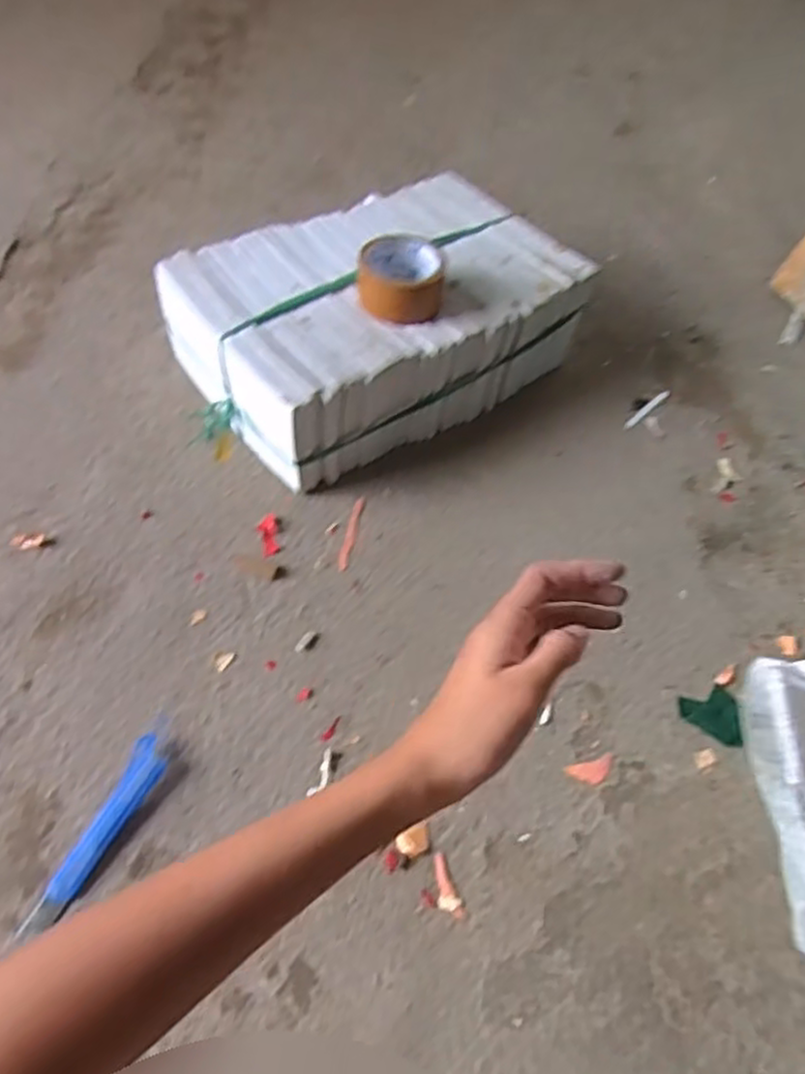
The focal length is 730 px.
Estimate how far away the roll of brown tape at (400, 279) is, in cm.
79.4
